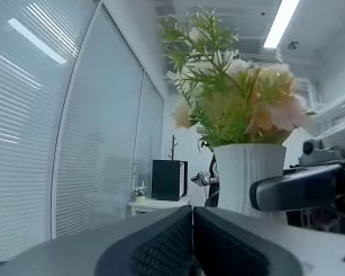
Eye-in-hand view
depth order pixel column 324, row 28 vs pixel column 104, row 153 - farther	Pixel column 324, row 28.
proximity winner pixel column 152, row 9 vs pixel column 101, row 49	Pixel column 101, row 49.
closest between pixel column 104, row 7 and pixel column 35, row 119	Pixel column 35, row 119.
